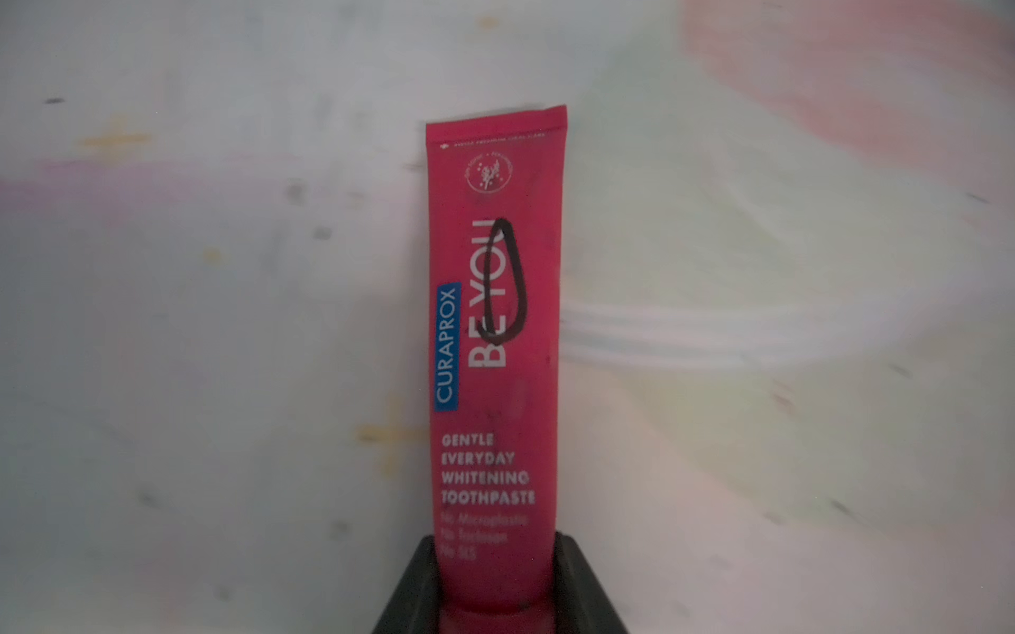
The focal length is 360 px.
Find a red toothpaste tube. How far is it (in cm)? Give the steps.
Pixel: (494, 385)
Endpoints: (429, 370), (558, 370)
Size in pixels = 558 - 429 = 129 px
True size ≈ 3.2 cm
Depth = focal length · true size / size in pixels = 360 · 3.2 / 129 = 8.9 cm
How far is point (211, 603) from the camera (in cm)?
10.3
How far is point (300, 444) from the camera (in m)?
0.110
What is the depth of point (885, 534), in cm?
11.1
